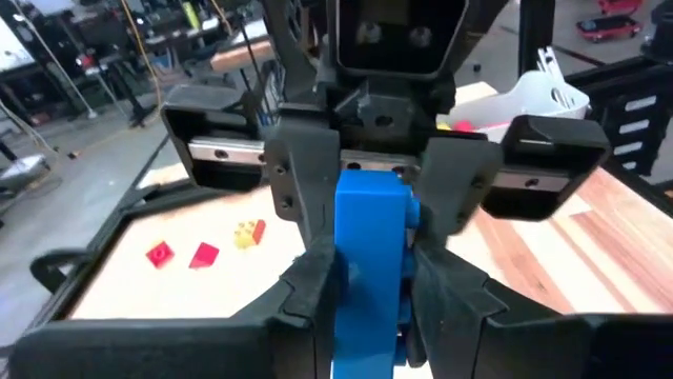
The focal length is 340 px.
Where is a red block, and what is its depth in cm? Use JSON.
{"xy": [206, 252], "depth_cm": 47.4}
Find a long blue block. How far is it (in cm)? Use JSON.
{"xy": [376, 211], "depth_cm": 9.2}
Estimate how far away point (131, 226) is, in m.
0.599
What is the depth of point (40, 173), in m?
3.644
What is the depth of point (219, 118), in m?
0.143
